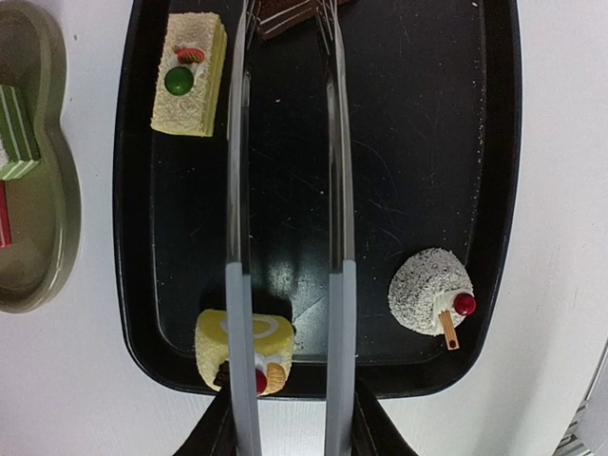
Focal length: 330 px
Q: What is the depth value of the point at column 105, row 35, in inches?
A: Depth: 6.5 inches.
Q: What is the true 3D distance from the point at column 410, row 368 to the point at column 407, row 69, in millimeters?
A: Approximately 205 millimeters.
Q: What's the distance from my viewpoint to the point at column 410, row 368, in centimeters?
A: Roughly 21.5 centimeters.
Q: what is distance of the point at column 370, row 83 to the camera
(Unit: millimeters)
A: 181 millimeters.
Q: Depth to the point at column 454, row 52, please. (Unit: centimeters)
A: Somewhere near 17.8 centimeters.
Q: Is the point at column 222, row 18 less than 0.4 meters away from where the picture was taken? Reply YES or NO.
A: YES
